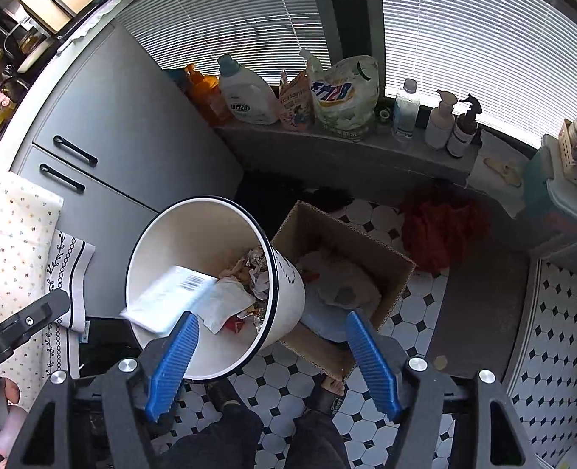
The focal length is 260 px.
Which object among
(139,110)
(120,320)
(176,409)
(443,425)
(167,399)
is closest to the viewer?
(167,399)

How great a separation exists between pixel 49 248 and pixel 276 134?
0.664 m

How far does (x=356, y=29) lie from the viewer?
0.423m

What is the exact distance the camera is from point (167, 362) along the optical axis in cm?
7.7

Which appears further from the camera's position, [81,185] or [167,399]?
[81,185]

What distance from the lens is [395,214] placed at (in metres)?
0.952

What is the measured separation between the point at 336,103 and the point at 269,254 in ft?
1.438

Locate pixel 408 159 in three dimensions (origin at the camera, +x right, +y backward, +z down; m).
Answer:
(0.325, -0.635, -0.202)

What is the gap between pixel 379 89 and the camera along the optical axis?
1.744ft

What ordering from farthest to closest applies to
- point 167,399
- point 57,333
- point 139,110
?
point 139,110 > point 57,333 > point 167,399

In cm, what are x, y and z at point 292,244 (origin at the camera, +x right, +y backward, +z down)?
(1.1, -68.4, 2.5)

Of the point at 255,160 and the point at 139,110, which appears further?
the point at 255,160

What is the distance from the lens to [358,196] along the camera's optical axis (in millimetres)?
982

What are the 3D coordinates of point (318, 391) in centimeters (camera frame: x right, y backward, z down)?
(11.5, -80.3, 55.3)

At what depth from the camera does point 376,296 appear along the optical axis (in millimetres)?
735

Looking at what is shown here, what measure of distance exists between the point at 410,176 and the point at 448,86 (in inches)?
12.08

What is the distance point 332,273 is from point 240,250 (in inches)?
14.74

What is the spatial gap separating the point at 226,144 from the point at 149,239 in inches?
24.28

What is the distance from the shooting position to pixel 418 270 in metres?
0.870

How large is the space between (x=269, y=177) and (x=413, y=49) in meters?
0.761

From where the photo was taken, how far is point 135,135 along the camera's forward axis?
0.520 m

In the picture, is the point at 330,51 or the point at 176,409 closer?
the point at 330,51

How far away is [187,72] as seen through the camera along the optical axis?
1.957 ft
